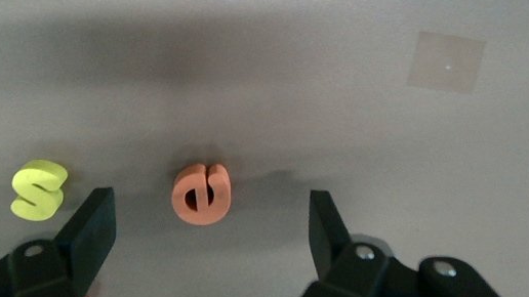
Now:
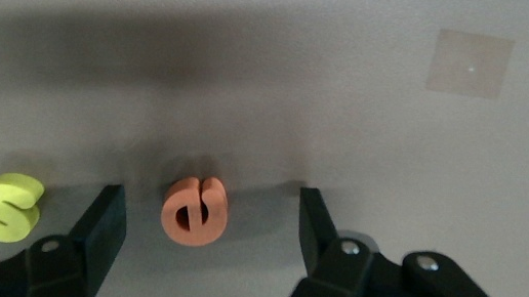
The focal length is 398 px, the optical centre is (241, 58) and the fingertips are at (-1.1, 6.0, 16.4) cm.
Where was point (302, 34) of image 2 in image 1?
[297, 36]
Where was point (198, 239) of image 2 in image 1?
[205, 218]
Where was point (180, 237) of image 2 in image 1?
[189, 216]
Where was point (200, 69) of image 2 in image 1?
[206, 67]
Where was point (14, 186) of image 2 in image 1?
[42, 171]
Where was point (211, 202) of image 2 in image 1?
[216, 185]
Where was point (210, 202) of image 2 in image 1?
[216, 185]
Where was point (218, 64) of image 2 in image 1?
[222, 62]
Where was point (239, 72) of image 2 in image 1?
[240, 70]
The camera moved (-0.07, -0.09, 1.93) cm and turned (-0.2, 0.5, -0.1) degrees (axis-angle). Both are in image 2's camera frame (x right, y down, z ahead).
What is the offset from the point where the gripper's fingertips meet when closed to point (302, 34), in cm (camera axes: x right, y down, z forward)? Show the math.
Same point in image 1: (297, 36)
Lens distortion: small
Corrected for the turn = (297, 36) rotated by (0.2, -0.5, 0.1) degrees = (294, 35)
Disparity in x = 294 - 302 = -8 px, too small to triangulate
Depth by eye ~ 14.6 cm
Right of the camera = (x - centre x) * depth / focal length = (302 - 241) * 14.6 / 398 = 2.2 cm
Down from the camera = (y - centre y) * depth / focal length = (34 - 58) * 14.6 / 398 = -0.9 cm
Offset = (right, down, depth) - fingertips = (2.2, -0.9, 14.6) - (-1.1, 6.0, 16.4) = (3.3, -6.9, -1.8) cm
Between the fingers? no
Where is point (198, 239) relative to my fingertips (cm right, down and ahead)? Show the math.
Same point in image 1: (205, 218)
Lens distortion: small
Corrected for the turn = (205, 218) rotated by (0.2, -0.5, 0.1) degrees = (201, 216)
Disparity in y = 216 - 239 = -23 px
Pixels from centre = 216 - 58 = 158 px
Depth = (focal length * move down - pixels from centre * move ahead) / disparity = (398 * (-0.09) - 158 * 1.93) / (-23) = (-35.82 - 304.94) / (-23) = -340.76 / (-23) = 14.8 cm
Right of the camera = (x - centre x) * depth / focal length = (198 - 241) * 14.8 / 398 = -1.6 cm
Down from the camera = (y - centre y) * depth / focal length = (239 - 58) * 14.8 / 398 = 6.7 cm
Offset = (right, down, depth) - fingertips = (-1.6, 6.7, 14.8) - (-1.1, 6.0, 16.4) = (-0.5, 0.7, -1.6) cm
Between the fingers? yes
